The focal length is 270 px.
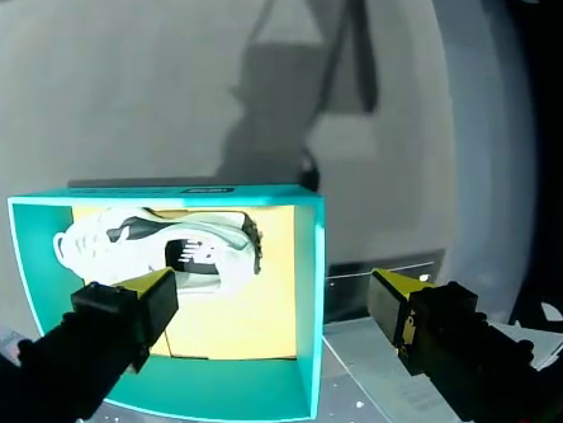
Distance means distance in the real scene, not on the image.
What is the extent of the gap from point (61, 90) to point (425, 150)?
611mm

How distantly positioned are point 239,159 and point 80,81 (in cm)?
30.2

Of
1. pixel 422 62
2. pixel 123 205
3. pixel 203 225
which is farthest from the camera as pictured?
pixel 422 62

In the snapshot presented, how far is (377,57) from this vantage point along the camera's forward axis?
339mm

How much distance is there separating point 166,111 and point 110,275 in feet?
0.758

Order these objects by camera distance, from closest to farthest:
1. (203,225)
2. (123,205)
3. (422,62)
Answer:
(123,205), (203,225), (422,62)

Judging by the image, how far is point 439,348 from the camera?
0.186 ft

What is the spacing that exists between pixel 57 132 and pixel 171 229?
29.3cm

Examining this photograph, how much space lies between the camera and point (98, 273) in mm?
289

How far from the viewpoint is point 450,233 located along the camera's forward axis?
40.1 cm

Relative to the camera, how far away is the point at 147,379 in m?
0.333

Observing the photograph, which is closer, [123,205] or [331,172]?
[123,205]

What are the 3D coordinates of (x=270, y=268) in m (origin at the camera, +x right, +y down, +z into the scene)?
(-0.015, 0.082, 0.378)

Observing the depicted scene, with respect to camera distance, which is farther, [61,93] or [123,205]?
[61,93]

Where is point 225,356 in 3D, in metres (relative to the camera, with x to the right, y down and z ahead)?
(-0.093, 0.243, 0.395)

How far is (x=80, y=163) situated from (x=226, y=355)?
0.383m

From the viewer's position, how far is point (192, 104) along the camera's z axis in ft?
1.084

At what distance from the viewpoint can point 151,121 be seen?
1.080ft

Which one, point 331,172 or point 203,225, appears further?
point 331,172

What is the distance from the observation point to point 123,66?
309 mm

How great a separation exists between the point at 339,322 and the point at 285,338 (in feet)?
0.291

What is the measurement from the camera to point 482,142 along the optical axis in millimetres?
381

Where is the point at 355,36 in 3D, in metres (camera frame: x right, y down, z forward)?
(0.113, -0.260, 0.330)
